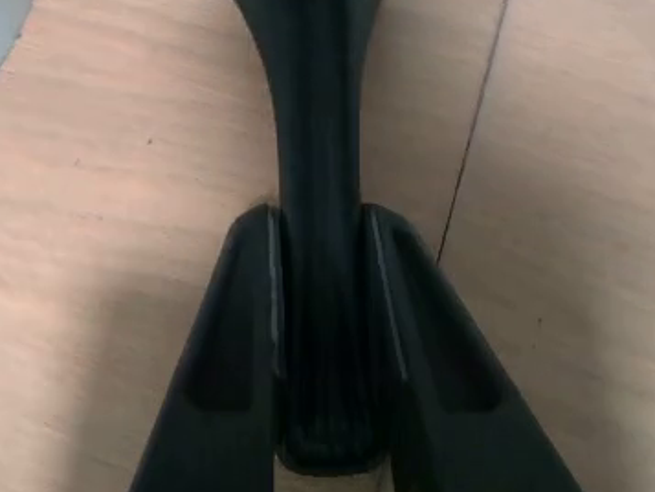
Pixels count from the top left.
Of the spot at (24, 267) and the spot at (547, 59), the more remote from the camera is the spot at (547, 59).
In this image, the depth of the spot at (118, 156) is roughly 5.8 inches.
The distance between the lens and the spot at (48, 78) is 6.0 inches.
The camera sees the spot at (430, 136) at a depth of 6.1 inches.
